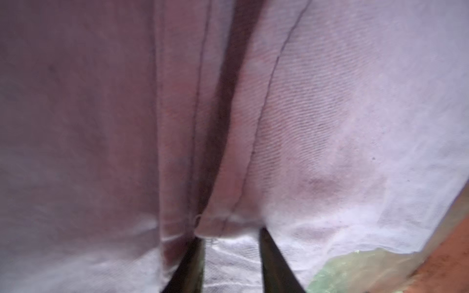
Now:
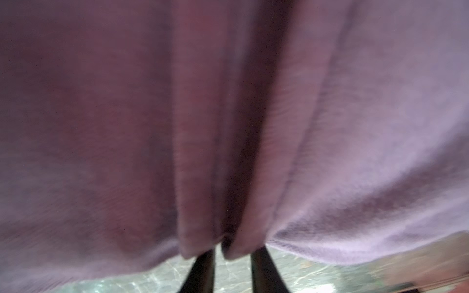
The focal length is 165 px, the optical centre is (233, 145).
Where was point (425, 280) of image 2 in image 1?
[377, 288]
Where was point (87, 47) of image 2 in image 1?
[105, 183]
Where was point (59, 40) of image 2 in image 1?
[89, 182]
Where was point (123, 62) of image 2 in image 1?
[126, 186]
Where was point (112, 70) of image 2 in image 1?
[119, 191]
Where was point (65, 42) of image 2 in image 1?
[92, 183]
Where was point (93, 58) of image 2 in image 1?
[108, 188]
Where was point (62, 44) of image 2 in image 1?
[90, 184]
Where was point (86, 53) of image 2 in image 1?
[104, 186]
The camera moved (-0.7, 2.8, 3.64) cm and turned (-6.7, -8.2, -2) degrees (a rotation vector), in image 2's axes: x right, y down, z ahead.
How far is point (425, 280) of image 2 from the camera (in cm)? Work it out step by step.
In image 1: (377, 288)
Lens distortion: small, but non-square pixels can throw off triangulation
Depth ≈ 30.6 cm
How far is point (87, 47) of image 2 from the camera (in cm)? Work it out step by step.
In image 1: (105, 183)
Lens distortion: small, but non-square pixels can throw off triangulation
Depth ≈ 4.1 cm
